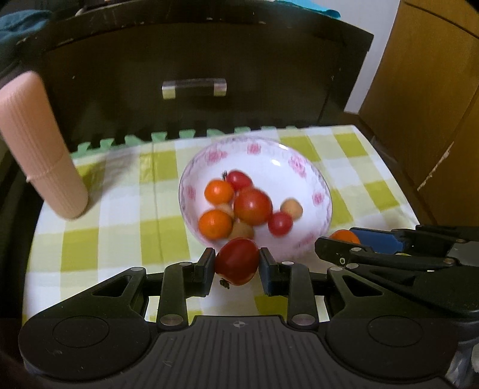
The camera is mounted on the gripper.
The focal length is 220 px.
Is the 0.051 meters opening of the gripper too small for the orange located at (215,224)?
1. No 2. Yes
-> 1. No
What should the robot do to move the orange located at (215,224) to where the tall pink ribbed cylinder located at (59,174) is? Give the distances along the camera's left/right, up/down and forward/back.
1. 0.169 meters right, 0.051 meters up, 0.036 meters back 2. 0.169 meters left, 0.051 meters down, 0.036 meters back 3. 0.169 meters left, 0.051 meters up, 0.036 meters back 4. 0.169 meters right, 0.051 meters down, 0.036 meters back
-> 3. 0.169 meters left, 0.051 meters up, 0.036 meters back
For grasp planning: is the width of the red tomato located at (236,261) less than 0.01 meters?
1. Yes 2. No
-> 2. No
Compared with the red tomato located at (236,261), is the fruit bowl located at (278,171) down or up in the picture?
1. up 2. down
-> 1. up
